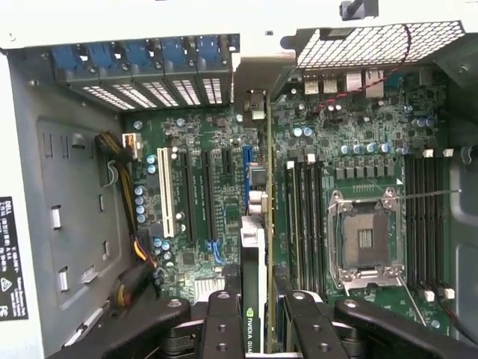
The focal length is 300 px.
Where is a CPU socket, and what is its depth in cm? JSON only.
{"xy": [364, 226], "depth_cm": 29.9}
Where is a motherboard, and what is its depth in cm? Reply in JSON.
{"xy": [359, 161], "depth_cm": 29.6}
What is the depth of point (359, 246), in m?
0.300
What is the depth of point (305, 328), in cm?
8.3
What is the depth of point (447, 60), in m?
0.234
